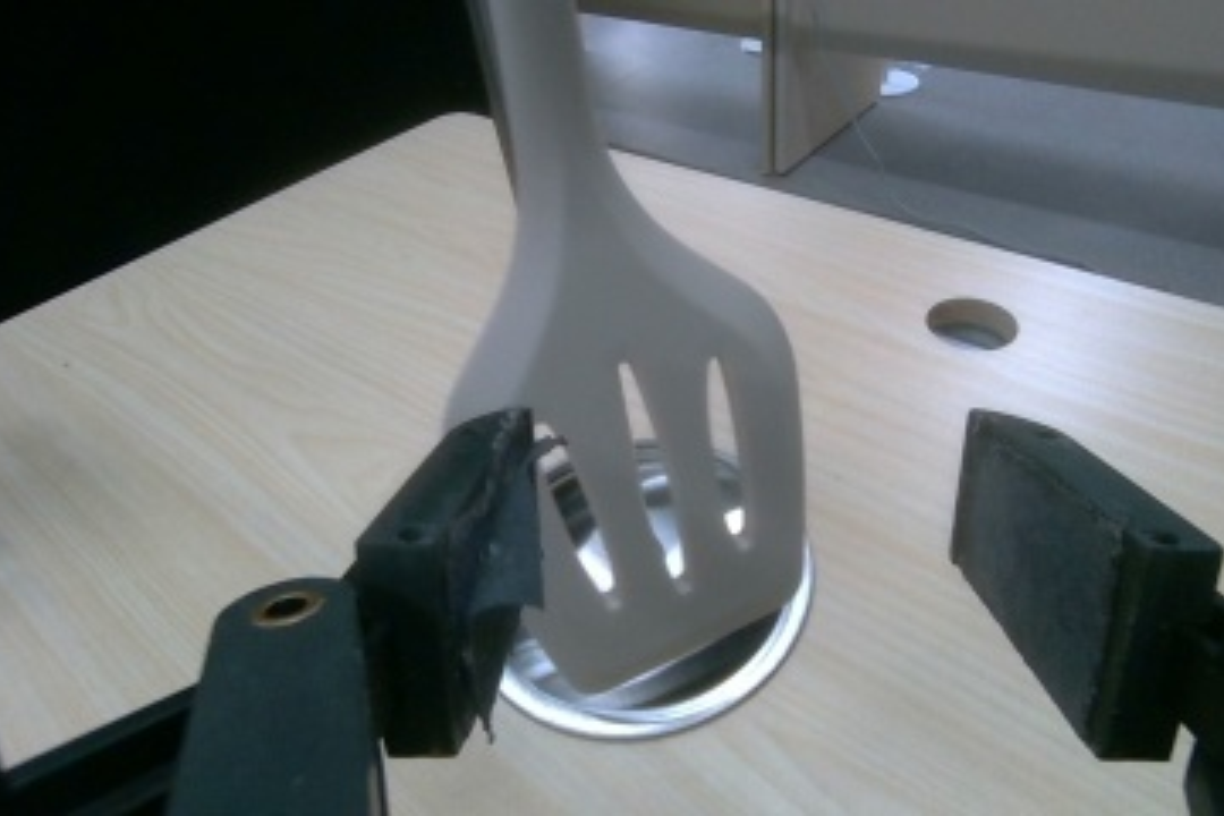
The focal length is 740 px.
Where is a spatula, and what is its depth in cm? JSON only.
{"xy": [617, 300], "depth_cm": 14.5}
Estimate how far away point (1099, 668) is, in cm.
7.2
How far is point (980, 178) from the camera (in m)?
1.859
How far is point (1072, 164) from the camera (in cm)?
187.3
